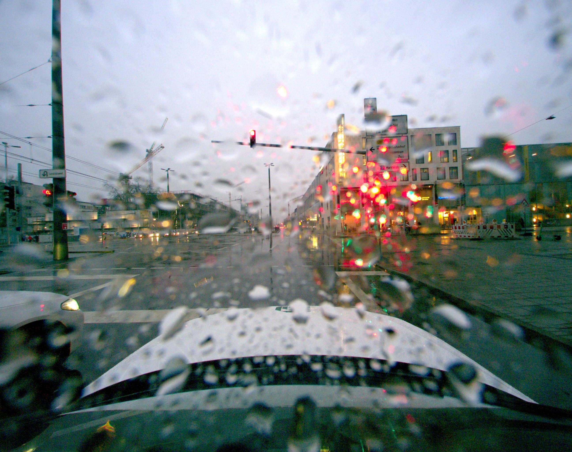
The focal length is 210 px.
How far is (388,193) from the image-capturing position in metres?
44.5

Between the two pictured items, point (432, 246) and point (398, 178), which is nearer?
point (432, 246)

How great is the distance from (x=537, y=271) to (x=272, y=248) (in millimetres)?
11742

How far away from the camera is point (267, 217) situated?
3998cm

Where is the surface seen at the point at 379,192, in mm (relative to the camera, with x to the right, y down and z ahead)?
(20152, -7107, 48170)

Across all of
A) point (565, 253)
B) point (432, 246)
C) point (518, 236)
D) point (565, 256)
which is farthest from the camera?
point (518, 236)

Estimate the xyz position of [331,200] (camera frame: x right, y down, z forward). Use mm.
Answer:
(9589, -5432, 49720)

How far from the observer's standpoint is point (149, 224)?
71.4 metres

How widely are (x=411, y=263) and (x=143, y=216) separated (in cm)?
7970

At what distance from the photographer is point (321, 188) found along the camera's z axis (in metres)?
60.6

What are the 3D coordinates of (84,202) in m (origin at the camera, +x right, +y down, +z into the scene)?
(-10.31, -1.11, 10.72)

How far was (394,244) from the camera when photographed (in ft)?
46.2

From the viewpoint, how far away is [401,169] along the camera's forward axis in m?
10.4

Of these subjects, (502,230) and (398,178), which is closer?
(502,230)

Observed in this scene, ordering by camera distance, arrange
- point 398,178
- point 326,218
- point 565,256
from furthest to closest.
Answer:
point 326,218, point 398,178, point 565,256

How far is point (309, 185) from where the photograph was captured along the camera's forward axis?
5614cm

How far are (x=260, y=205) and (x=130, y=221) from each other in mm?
51714

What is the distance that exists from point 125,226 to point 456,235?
266 ft

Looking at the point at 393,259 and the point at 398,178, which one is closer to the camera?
the point at 393,259

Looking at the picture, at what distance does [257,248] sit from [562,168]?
68.1m

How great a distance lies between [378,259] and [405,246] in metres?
4.81

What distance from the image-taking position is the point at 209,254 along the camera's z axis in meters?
11.3

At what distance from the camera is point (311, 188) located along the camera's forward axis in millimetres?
56191
